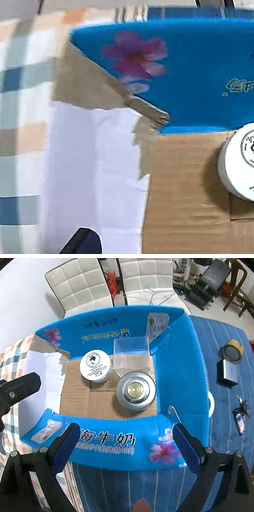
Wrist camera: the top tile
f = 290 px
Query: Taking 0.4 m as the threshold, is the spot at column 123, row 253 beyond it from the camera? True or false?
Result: false
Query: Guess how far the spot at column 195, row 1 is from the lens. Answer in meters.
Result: 0.684 m
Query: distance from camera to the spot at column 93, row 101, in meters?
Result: 0.226 m
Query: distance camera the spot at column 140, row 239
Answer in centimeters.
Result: 25.8 cm
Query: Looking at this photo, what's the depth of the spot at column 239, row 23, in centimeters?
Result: 18.6 cm
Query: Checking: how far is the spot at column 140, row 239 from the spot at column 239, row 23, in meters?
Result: 0.204 m
